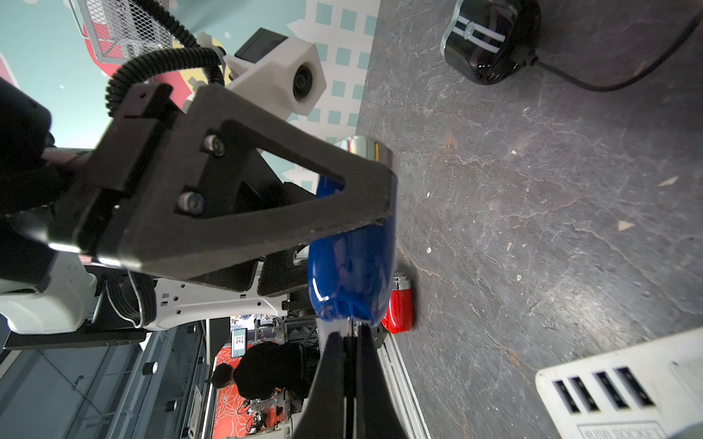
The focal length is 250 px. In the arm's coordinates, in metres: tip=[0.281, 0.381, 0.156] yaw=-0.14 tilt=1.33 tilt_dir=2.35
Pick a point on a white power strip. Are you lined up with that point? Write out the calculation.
White power strip: pixel (626, 394)
Where the gripper would land if lowered straight down: (595, 325)
Gap right in the picture ≈ 0.024 m
Gap up in the picture ≈ -0.017 m
Picture right, in the arm's axes = (cos(yaw), sin(yaw)) = (cos(-0.14), sin(-0.14)) = (0.990, -0.140)
Picture up, in the arm's axes = (-sin(yaw), cos(yaw)) = (0.140, 0.990)
Move = gap right × picture right + gap up × picture up = 0.024 × (0.990, -0.140) + (-0.017) × (0.140, 0.990) = (0.021, -0.020) m
Target = tip + move = (0.281, 0.381) + (0.021, -0.020) = (0.302, 0.361) m
Distance to move = √(0.021² + (-0.020)²) = 0.029 m
Lined up (within 0.02 m)? 0.029 ≥ 0.02, so no
